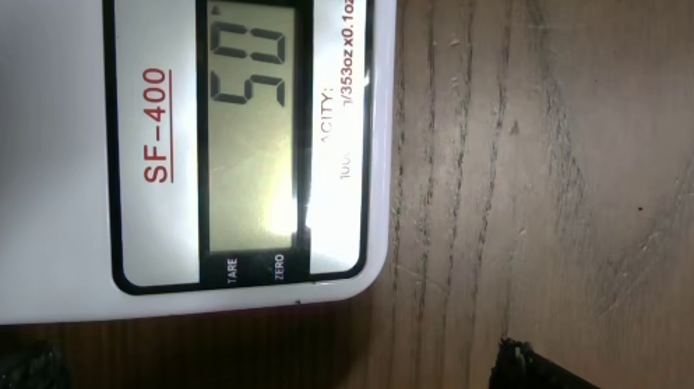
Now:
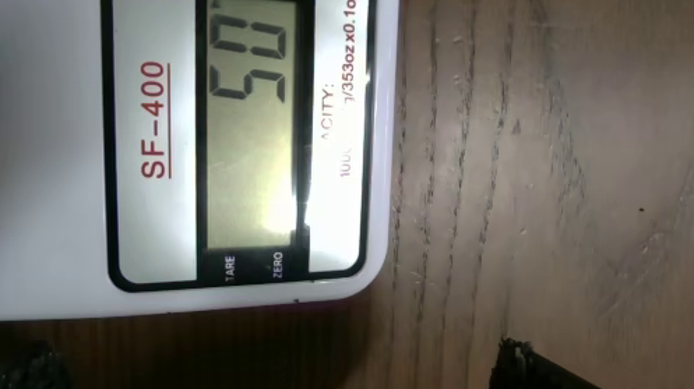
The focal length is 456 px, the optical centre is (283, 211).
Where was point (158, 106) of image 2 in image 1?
[160, 112]
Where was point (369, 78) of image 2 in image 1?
[367, 82]
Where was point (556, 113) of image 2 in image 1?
[554, 114]
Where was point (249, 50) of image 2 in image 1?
[249, 56]
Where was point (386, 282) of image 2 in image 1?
[386, 283]
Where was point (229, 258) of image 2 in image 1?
[231, 261]
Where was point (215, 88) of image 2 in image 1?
[216, 93]
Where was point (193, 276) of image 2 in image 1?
[196, 279]
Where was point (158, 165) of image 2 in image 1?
[160, 169]
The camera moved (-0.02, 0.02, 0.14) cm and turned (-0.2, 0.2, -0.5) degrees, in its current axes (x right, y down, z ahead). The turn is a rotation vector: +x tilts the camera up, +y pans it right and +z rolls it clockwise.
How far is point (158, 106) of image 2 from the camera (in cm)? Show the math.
In image 1: (160, 112)
Lens distortion: small
Without the rotation = (160, 112) rotated by (0.2, -0.2, 0.5) degrees = (159, 109)
Parallax in y = 109 − 106 = 3 px, too small to triangulate
Depth ≈ 8.9 cm
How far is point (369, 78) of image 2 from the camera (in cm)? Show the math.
In image 1: (367, 82)
Lens distortion: small
Without the rotation = (367, 82) rotated by (0.2, -0.2, 0.5) degrees = (367, 81)
Parallax in y = 81 − 78 = 3 px, too small to triangulate
Depth ≈ 10.0 cm
